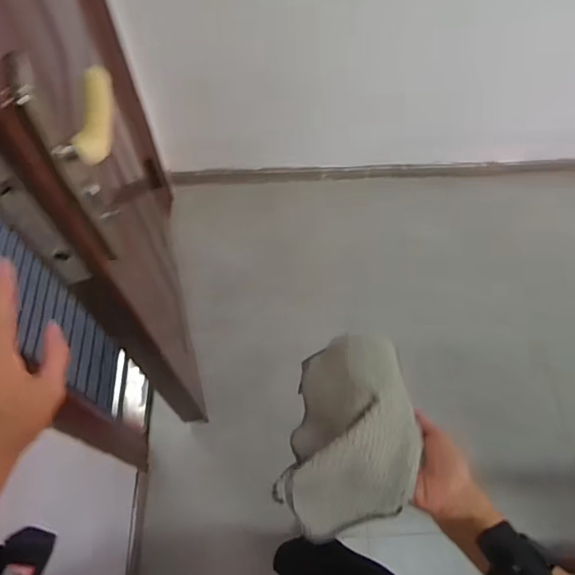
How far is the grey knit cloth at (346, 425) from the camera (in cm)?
49.8
